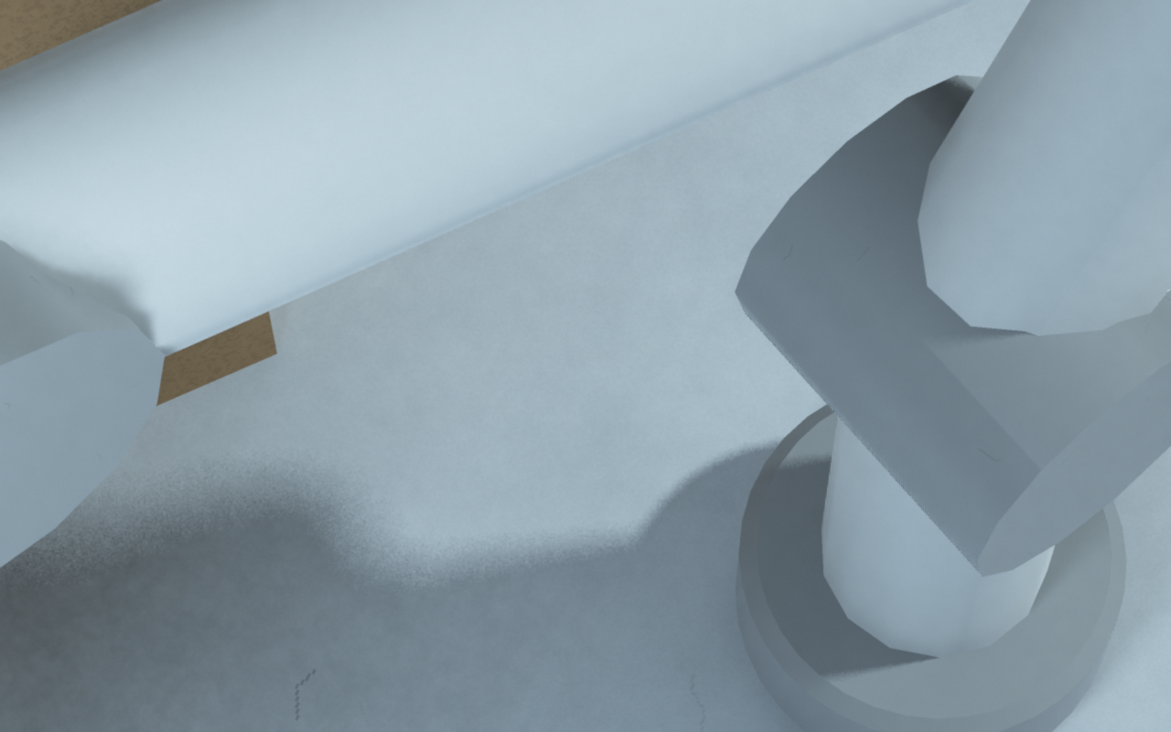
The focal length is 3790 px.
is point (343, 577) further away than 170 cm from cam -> Nope.
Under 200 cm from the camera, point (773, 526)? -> Yep.
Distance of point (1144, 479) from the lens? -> Roughly 94.1 cm.
